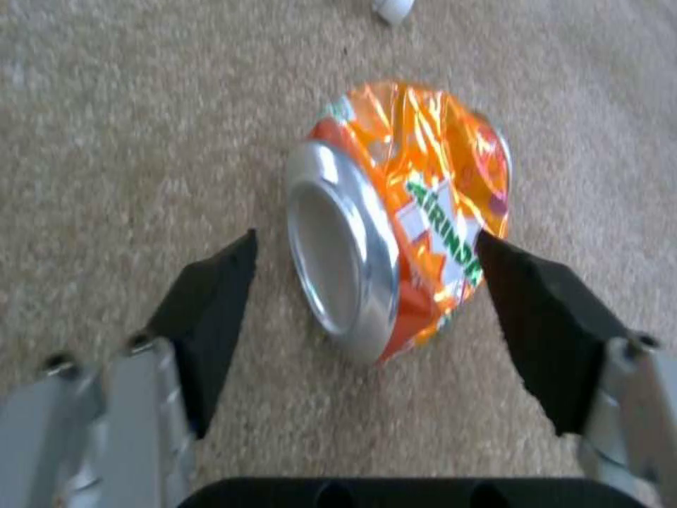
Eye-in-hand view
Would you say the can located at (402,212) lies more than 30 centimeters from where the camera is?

Nope.

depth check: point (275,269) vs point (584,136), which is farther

point (584,136)

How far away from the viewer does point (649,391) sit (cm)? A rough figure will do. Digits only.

7

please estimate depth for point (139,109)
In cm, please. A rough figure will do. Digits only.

15

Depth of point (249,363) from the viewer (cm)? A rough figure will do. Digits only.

14

